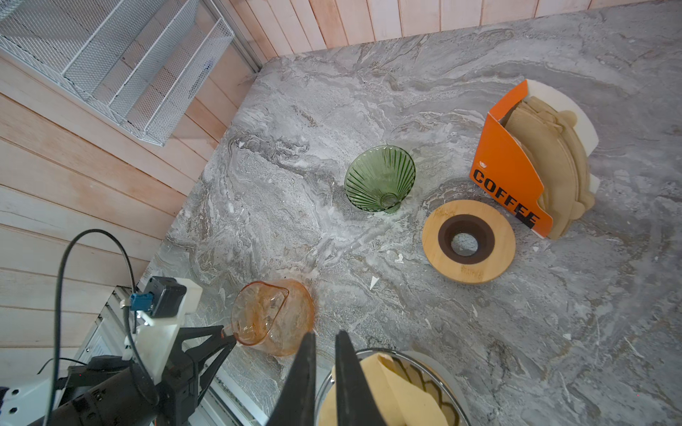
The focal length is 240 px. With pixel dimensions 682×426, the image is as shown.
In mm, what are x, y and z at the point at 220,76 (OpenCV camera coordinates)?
(-319, -381, 736)

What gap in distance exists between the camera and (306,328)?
1.157 feet

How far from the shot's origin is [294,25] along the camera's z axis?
24.50 inches

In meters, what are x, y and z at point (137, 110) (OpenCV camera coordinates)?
(-0.441, -0.218, 0.564)

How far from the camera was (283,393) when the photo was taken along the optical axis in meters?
0.064

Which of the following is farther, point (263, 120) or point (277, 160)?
point (263, 120)

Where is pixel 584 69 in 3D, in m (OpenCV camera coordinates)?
(0.366, -0.184, 0.336)

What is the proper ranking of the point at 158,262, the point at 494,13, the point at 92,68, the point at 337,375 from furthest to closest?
the point at 158,262 → the point at 92,68 → the point at 494,13 → the point at 337,375

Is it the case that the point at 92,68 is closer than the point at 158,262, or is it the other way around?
the point at 92,68

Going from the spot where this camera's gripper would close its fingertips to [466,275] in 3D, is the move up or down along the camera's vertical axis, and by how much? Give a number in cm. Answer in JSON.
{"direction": "down", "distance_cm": 2.3}

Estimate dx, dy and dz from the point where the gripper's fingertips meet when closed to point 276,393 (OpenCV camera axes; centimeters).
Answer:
(-6.8, 20.1, 25.1)

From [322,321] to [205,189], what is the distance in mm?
461

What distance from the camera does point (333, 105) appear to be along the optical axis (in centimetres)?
53.8

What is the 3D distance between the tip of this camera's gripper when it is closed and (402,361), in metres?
0.100

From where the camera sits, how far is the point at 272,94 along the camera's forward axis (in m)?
0.668

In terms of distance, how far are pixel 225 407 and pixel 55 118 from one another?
24.43 inches

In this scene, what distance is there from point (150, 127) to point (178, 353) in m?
0.446

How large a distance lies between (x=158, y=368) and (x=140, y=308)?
0.063m

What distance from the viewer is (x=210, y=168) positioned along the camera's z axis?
2.157 ft

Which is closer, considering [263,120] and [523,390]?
[523,390]

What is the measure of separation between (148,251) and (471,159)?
810 millimetres

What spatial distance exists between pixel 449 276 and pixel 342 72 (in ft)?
1.588

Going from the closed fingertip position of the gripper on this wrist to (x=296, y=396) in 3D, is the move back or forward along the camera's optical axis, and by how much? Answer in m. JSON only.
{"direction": "back", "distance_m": 0.031}

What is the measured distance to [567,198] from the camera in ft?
0.814

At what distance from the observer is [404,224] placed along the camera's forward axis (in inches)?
14.24

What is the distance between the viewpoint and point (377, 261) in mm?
357

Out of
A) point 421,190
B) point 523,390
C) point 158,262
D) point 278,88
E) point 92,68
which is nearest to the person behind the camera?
point 523,390
